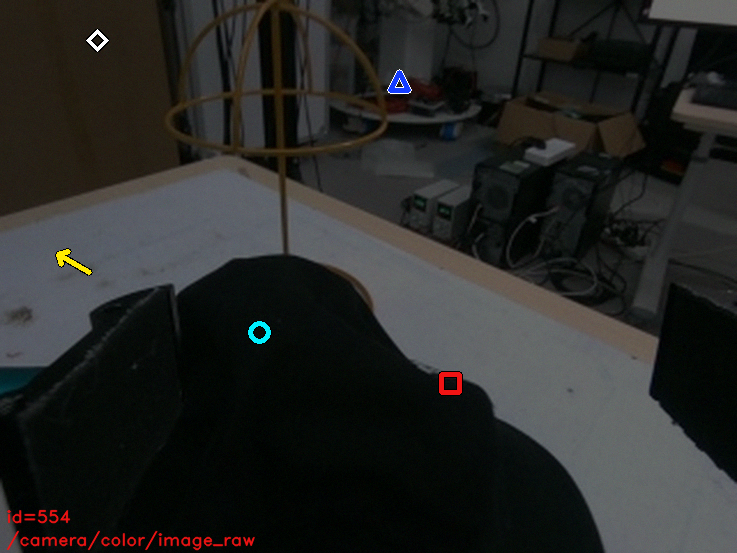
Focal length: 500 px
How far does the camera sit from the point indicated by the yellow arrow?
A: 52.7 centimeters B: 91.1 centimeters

A

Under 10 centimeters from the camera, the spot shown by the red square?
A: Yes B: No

B

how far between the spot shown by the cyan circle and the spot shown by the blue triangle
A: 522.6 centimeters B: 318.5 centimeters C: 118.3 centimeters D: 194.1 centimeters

B

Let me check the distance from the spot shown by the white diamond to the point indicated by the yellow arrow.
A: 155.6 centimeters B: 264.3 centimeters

A

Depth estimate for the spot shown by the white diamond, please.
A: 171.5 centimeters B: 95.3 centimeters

A

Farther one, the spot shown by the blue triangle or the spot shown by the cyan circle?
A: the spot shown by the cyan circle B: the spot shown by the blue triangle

B

